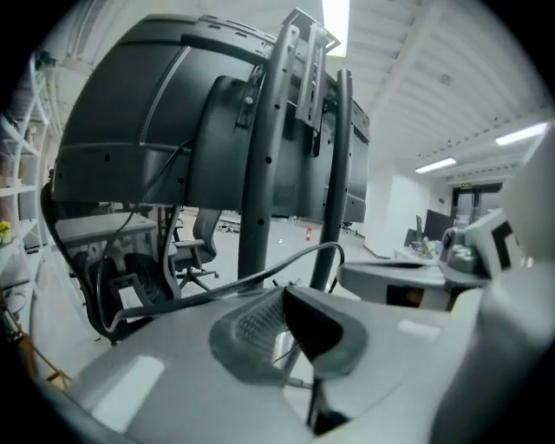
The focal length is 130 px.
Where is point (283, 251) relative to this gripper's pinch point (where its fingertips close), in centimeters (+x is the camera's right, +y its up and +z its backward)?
(5.4, -53.1, -250.3)

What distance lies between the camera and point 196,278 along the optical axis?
1.162 m

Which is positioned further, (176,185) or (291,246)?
(291,246)

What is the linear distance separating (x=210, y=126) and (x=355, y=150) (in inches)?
21.46

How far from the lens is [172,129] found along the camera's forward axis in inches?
7.27

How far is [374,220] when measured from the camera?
3193 millimetres

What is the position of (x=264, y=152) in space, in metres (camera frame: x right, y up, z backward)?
(-0.022, 0.104, -0.180)

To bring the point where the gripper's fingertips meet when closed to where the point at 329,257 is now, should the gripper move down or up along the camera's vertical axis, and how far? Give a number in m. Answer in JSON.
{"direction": "down", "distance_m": 0.032}

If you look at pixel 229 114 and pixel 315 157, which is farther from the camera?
pixel 315 157

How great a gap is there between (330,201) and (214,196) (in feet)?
0.850

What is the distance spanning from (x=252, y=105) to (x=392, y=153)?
377.5 cm

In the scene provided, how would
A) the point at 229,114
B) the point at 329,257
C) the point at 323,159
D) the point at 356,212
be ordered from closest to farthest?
the point at 229,114
the point at 329,257
the point at 323,159
the point at 356,212

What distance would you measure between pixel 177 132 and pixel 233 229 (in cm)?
345.6

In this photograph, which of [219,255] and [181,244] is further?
[219,255]

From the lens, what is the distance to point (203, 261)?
1.085 meters

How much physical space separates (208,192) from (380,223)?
3.904 meters

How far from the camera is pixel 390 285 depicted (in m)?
0.075

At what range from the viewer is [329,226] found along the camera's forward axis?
1.022 ft

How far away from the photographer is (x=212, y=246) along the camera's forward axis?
1.150m

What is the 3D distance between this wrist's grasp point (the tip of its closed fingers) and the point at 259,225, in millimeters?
107

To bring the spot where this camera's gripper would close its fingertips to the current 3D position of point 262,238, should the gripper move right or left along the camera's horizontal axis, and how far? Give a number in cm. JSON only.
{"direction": "left", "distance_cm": 3.6}

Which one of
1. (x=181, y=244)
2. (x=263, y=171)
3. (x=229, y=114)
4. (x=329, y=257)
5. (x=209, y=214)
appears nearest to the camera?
(x=263, y=171)

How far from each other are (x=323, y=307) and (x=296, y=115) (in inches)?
13.23

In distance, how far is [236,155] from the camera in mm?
239

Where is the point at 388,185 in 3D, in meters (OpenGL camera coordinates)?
(2.787, 0.953, -2.733)

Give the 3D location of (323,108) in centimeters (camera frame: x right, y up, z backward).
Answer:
(12.7, 33.1, -30.1)

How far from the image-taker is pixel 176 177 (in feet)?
0.670
